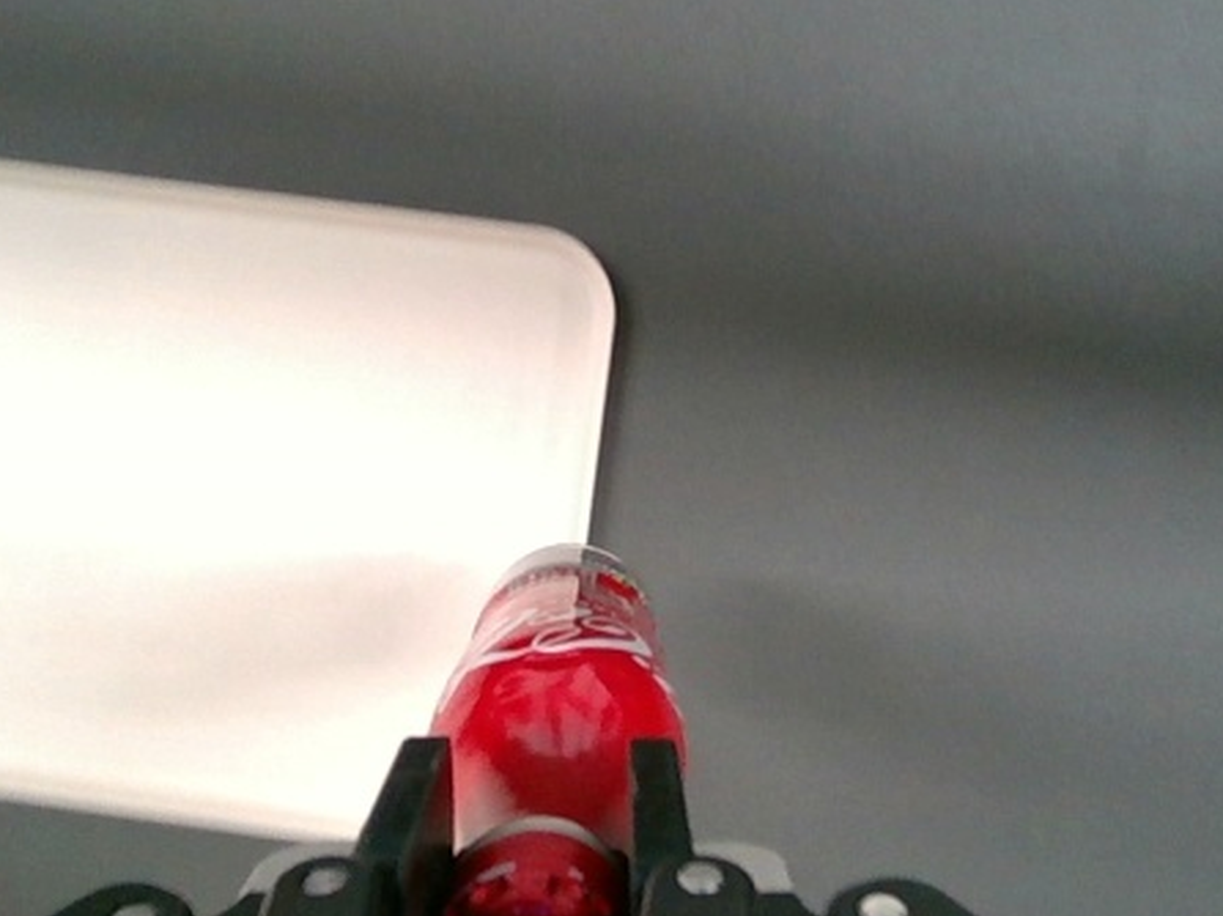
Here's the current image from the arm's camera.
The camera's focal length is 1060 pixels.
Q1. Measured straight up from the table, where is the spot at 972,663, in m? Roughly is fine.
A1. About 0.00 m

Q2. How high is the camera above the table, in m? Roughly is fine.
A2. About 0.45 m

